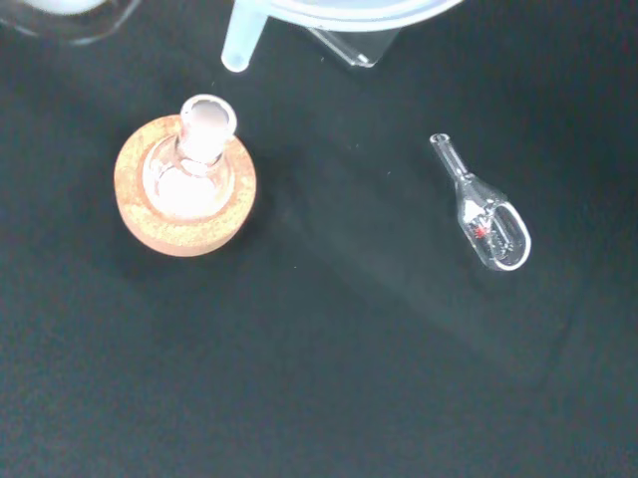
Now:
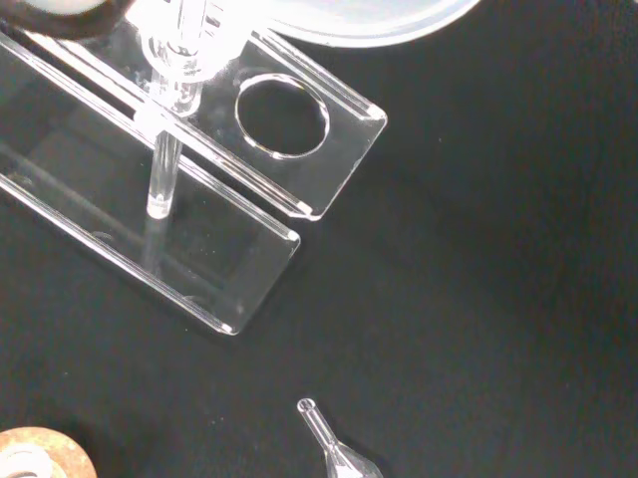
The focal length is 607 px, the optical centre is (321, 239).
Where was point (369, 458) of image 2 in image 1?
[499, 189]
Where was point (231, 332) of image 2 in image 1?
[367, 63]
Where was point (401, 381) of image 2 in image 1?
[529, 128]
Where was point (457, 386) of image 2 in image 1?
[583, 138]
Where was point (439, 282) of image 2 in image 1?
[569, 37]
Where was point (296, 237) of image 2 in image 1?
out of view
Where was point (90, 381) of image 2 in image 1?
[236, 96]
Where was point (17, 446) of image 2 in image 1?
[202, 100]
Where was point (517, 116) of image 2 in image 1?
out of view
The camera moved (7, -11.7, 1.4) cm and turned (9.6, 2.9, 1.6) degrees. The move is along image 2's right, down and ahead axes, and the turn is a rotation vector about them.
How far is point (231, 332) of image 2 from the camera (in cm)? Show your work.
Same point in image 1: (367, 63)
Lens distortion: small
With the camera's turn undone = (367, 63) rotated by (-9.6, -2.9, -1.6) degrees = (332, 169)
Shift in y = 169 - 332 = -163 px
Pixels from centre = 169 - 239 = -70 px
Depth = (focal length * move down - pixels from centre * move ahead) / shift = (607 * (-11.7) - (-70) * 1.4) / (-163) = (-7101.9 - (-98)) / (-163) = -7003.9 / (-163) = 43.0 cm
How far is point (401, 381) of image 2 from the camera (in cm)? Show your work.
Same point in image 1: (529, 128)
Lens distortion: small
With the camera's turn undone = (529, 128) rotated by (-9.6, -2.9, -1.6) degrees = (490, 227)
Shift in y = 227 - 381 = -154 px
Pixels from centre = 227 - 239 = -12 px
Depth = (focal length * move down - pixels from centre * move ahead) / shift = (607 * (-11.7) - (-12) * 1.4) / (-154) = (-7101.9 - (-16.8)) / (-154) = -7085.1 / (-154) = 46.0 cm
